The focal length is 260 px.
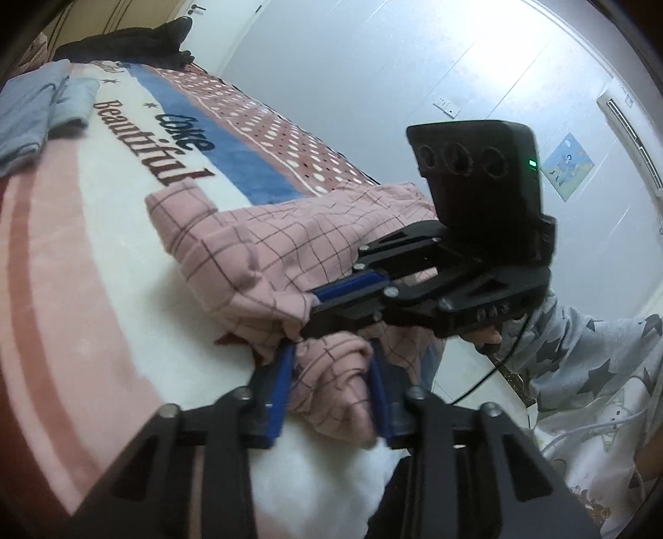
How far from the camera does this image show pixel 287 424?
0.360 feet

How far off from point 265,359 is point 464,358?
178.4 centimetres

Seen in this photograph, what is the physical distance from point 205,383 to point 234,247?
0.063 metres

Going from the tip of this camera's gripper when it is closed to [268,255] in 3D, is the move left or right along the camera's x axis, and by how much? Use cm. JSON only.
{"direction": "left", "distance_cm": 3.3}

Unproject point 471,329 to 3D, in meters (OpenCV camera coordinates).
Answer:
(0.069, 0.024, 0.108)

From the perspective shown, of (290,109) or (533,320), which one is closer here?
(533,320)

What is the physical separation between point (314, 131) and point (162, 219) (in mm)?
1984

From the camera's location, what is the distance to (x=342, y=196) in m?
0.268

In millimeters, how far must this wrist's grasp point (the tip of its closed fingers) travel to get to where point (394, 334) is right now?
61

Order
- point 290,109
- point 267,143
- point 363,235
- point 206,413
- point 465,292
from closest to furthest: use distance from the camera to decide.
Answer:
point 206,413, point 465,292, point 363,235, point 267,143, point 290,109

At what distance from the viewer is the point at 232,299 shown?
98 millimetres

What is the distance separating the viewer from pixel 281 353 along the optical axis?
0.108 m

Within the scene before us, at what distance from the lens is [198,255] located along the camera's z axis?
0.303 ft

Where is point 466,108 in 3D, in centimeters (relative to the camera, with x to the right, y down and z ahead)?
(88.8, -110.3, 118.4)

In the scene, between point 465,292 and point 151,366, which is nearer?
point 151,366

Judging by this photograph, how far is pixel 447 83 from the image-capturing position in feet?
3.832

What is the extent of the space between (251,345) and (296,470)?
2.70 inches

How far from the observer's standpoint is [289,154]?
34.7 centimetres

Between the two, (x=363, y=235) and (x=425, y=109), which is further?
(x=425, y=109)

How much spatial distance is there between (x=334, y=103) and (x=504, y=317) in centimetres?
198.8

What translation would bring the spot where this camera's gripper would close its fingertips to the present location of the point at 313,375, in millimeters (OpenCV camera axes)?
(-7, 8, -24)

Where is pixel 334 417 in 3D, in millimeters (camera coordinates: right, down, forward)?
(2, 60, 100)

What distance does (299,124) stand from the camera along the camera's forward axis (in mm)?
1761

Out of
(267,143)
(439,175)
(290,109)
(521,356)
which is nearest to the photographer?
(439,175)

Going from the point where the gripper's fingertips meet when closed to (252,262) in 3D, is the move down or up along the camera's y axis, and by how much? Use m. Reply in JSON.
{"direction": "up", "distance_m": 0.042}

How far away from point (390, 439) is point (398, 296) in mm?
68

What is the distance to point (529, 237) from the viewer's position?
11.0 centimetres
